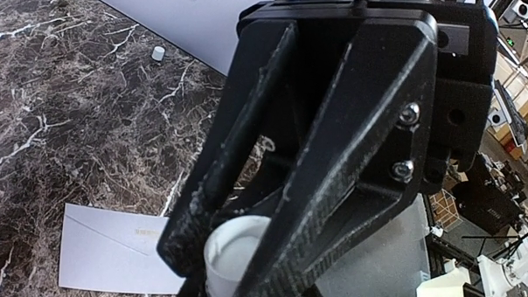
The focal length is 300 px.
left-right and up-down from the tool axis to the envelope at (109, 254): 6 inches left, then 8 inches down
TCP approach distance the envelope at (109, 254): 6 inches
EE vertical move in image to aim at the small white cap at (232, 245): up
